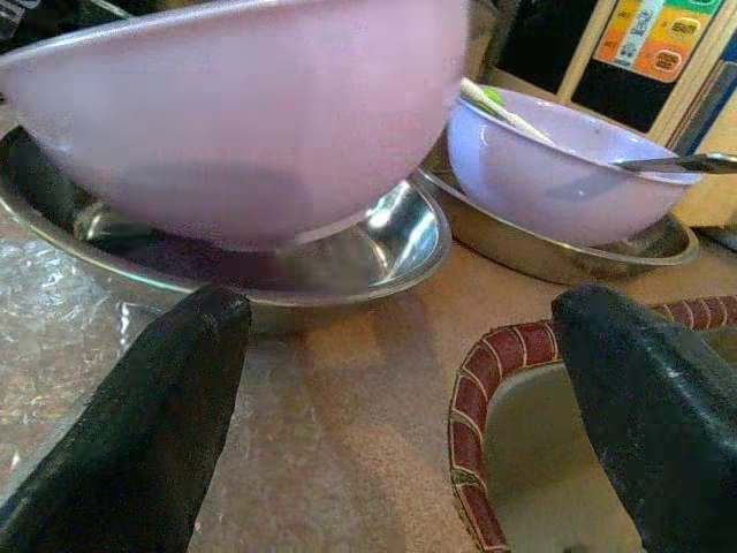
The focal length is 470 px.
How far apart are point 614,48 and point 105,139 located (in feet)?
1.158

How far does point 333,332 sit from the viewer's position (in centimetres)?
16.8

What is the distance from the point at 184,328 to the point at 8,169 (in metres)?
0.109

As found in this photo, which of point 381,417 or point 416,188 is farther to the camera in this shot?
point 416,188

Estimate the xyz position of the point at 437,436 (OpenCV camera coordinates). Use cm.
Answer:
(2.1, 5.1, 14.2)

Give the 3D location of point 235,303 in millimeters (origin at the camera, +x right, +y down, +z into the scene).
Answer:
(-26, 6, 90)

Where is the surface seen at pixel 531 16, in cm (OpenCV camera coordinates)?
(13.9, -22.0, 39.6)

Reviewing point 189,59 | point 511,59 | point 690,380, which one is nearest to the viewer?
point 690,380

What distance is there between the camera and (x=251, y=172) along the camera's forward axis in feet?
0.358

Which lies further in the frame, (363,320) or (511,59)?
(511,59)

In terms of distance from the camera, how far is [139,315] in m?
0.152

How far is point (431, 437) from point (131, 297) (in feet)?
0.312

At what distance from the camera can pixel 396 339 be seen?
0.574 feet

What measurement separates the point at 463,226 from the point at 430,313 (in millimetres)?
64

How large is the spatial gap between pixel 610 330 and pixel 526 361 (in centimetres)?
12.3

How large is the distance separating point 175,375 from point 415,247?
14.3cm

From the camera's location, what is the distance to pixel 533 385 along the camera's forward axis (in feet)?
0.665

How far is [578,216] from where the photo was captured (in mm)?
231

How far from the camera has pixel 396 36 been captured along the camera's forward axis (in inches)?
3.95

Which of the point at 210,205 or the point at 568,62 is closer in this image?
the point at 210,205

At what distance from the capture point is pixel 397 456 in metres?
0.132

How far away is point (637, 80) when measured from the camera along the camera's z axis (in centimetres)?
31.8

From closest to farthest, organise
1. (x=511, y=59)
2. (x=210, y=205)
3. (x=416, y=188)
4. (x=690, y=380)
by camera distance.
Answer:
(x=690, y=380)
(x=210, y=205)
(x=416, y=188)
(x=511, y=59)
